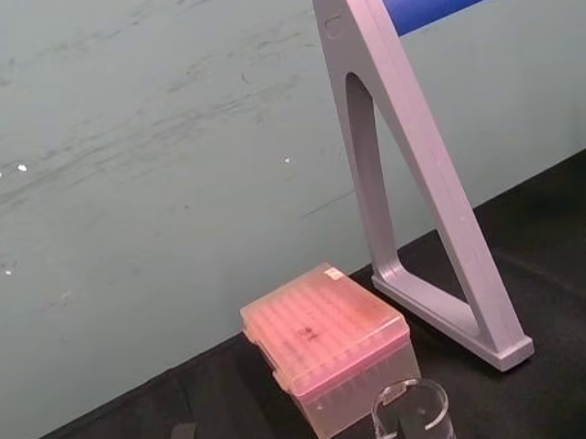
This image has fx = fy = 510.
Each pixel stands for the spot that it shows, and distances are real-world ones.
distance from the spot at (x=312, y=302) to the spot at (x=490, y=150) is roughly 58 cm
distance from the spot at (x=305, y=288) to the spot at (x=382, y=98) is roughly 14 cm
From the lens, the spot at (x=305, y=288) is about 36 cm away.
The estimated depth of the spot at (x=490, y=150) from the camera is 81 cm.
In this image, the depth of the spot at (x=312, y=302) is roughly 34 cm.
